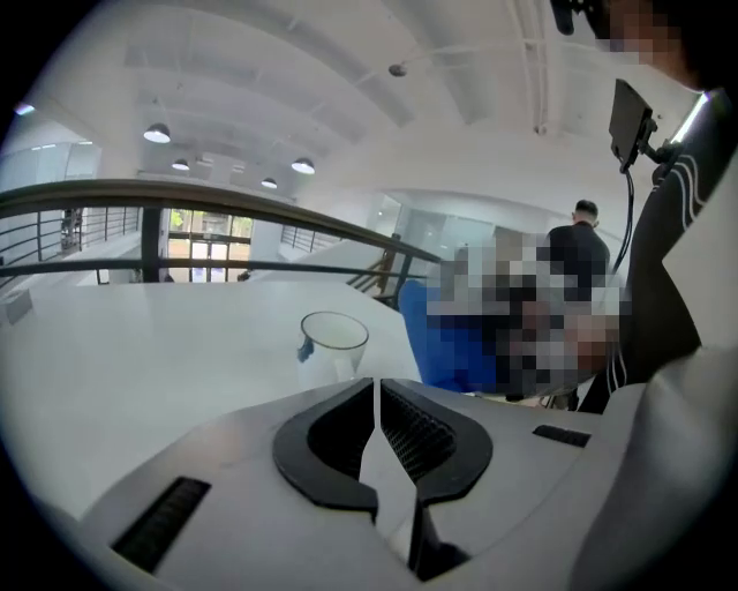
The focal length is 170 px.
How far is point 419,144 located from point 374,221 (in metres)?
2.049

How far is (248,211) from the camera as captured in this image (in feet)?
1.602

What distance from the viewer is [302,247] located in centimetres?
611.3

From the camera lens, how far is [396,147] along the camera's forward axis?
3113 millimetres

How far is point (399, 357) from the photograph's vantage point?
35.3cm

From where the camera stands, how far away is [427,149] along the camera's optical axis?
2.727m

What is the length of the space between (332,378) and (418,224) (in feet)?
17.715

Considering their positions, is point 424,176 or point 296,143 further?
point 296,143

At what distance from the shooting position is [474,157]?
2.253 m

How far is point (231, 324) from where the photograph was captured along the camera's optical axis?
0.281m

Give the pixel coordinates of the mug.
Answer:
(333,343)

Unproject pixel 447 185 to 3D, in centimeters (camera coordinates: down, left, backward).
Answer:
(-191.9, -132.3, -267.3)

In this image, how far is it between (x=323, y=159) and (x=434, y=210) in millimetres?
3785

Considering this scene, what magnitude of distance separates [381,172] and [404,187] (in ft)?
2.553

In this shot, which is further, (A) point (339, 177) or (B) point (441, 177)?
(A) point (339, 177)

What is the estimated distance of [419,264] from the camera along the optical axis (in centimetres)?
448.5

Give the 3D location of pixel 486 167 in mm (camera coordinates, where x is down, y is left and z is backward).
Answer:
(-2043, -1832, -2185)

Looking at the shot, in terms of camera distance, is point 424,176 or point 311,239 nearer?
point 424,176
